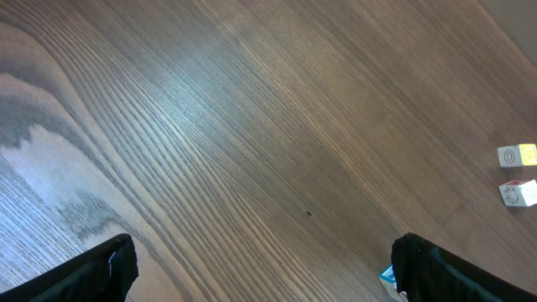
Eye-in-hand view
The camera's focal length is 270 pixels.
How far does the white cube at (518, 190) sit to either side of the jaws (centimetres)? Reply in plain English. Answer: Seen from the wrist camera, the white cube at (518, 190) is offset from the fingertips by 34.0 cm to the right.
Estimate how much forward motion is left before the fingertips draw level with the white cube at (518, 190). (Unit: centimetres) Reply in plain English. Answer: The forward distance from the fingertips along the gripper's axis to the white cube at (518, 190) is 23.6 cm.
